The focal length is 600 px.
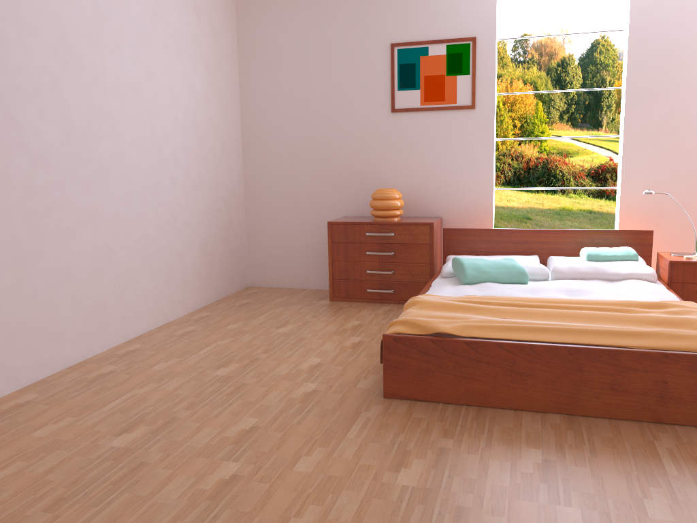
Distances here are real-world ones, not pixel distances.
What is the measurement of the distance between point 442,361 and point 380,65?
286 centimetres

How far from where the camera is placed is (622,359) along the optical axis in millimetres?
2413

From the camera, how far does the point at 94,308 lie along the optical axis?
344cm

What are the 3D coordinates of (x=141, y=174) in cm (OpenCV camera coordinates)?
(-131, -55, 381)

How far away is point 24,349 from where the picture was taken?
9.70ft

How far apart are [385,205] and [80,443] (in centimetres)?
277

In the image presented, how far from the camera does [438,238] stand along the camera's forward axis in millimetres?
4601

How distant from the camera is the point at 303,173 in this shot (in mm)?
5016

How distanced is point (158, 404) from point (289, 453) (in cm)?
81

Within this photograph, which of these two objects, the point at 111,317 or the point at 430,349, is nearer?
the point at 430,349

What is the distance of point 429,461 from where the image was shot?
2.14m

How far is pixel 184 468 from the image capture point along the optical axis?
83.8 inches

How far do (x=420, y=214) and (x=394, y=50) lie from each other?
1.28 meters

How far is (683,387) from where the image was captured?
2365 mm

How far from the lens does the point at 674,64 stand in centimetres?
413

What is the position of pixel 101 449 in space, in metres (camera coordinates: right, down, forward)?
(-0.93, 0.71, 2.29)

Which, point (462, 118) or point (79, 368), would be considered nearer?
point (79, 368)

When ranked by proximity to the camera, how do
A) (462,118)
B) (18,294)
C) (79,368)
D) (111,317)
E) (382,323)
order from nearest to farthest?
(18,294) → (79,368) → (111,317) → (382,323) → (462,118)

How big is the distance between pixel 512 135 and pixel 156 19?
12.9ft

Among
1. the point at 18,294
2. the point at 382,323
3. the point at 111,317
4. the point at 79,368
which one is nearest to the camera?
the point at 18,294

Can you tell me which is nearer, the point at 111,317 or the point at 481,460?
the point at 481,460

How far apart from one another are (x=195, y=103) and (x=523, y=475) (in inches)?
137

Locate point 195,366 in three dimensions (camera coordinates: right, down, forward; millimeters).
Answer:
(-816, 558, 3225)
